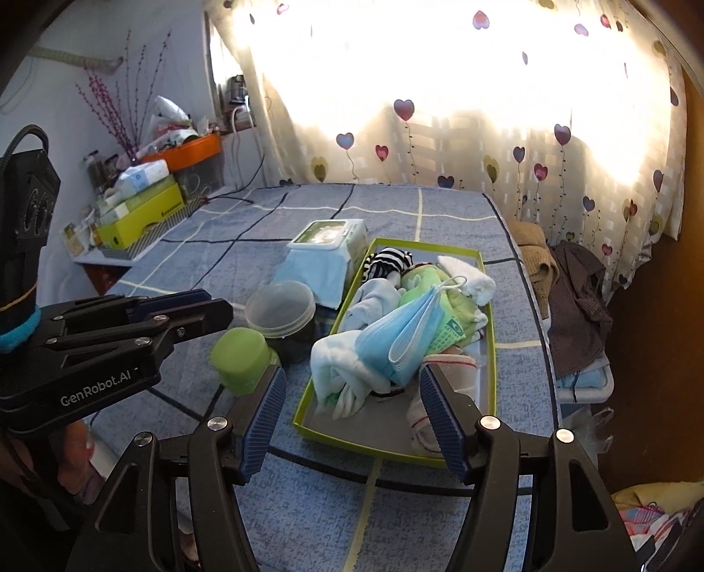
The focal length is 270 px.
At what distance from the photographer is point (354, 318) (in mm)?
253

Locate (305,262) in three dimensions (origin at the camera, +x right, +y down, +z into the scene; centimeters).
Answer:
(-5.2, -4.1, 29.8)

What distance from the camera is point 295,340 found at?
0.818ft

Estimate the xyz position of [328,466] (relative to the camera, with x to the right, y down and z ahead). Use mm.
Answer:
(-18, 134, 188)

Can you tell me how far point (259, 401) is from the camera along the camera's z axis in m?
0.088

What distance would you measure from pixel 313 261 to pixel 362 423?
0.586 ft

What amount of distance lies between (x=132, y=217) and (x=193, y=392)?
2.021 ft

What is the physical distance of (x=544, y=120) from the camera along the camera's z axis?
1.548 feet

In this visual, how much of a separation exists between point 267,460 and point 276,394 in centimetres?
14.1

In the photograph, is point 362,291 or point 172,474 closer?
point 172,474

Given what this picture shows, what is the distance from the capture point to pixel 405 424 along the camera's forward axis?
8.18 inches

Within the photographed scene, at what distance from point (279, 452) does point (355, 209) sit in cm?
46.5

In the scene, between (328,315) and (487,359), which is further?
(328,315)

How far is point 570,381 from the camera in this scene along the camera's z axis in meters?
0.511

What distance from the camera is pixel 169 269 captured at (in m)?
0.444

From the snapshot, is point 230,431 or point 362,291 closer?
point 230,431

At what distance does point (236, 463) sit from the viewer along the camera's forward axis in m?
0.062
